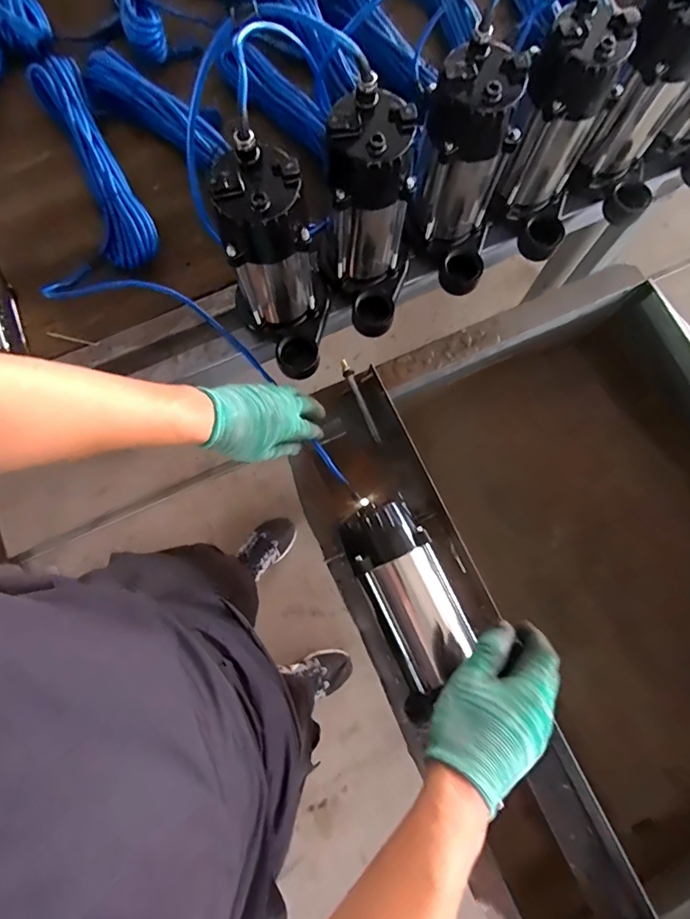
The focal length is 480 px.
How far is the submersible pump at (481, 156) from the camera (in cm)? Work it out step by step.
Opposite edges: (491, 26), (439, 283)
Physical size: about 31.3 cm
Size in the image = sqrt((491 - 439)^2 + (283 - 26)^2) = 262 px
Depth = focal length * physical size / size in the image = 480 * 31.3 / 262 = 57.3 cm
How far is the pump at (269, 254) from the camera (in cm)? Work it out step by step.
Opposite edges: (240, 128), (298, 381)
Physical size: about 29.7 cm
Size in the image = sqrt((298 - 240)^2 + (381 - 128)^2) = 260 px
Depth = focal length * physical size / size in the image = 480 * 29.7 / 260 = 54.8 cm
